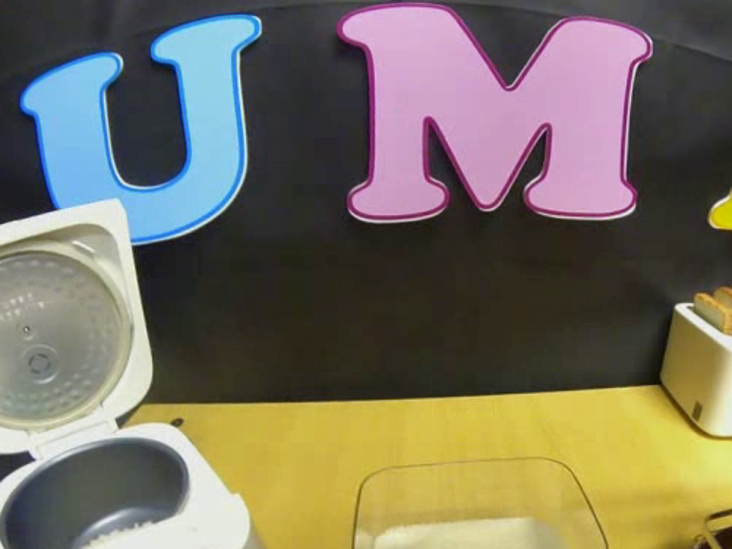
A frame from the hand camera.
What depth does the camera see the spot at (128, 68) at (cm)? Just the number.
47.6
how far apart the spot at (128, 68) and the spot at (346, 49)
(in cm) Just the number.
26.6
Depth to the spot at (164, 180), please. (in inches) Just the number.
21.2
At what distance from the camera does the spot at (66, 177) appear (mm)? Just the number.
522
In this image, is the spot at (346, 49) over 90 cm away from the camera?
No
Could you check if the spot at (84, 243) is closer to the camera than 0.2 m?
No
